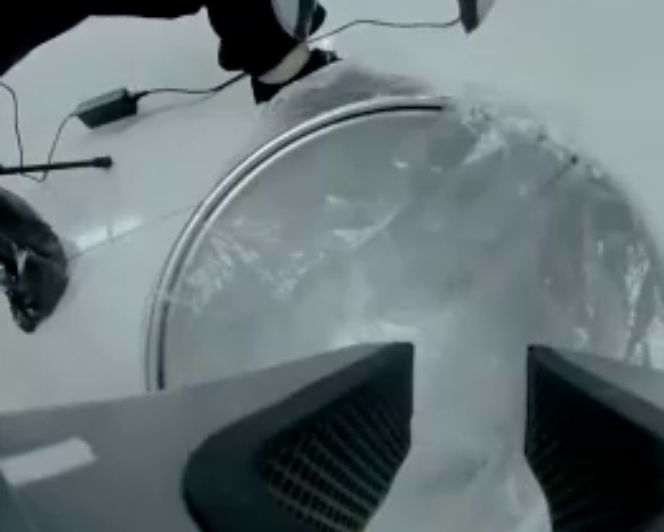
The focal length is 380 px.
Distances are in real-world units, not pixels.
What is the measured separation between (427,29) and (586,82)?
0.33 meters

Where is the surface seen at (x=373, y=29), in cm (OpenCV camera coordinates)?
(5.6, -45.2, 65.4)

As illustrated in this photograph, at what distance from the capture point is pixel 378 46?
63.2cm

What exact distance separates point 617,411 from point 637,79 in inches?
27.66

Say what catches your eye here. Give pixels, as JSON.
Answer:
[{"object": "clear trash bag", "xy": [452, 290]}, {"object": "wastebasket", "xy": [173, 262]}]

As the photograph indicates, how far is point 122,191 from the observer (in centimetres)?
65.4

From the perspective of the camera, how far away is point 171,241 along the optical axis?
59.4cm

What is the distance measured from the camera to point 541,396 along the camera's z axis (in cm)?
9.7

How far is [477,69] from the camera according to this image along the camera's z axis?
55.6 centimetres

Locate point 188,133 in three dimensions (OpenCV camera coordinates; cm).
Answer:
(-25.8, -21.6, 66.4)

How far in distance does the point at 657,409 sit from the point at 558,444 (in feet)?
0.12

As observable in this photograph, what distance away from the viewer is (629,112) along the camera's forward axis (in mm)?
450

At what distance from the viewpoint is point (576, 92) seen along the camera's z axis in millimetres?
491

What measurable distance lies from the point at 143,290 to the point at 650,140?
0.80 metres

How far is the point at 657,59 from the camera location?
0.46m
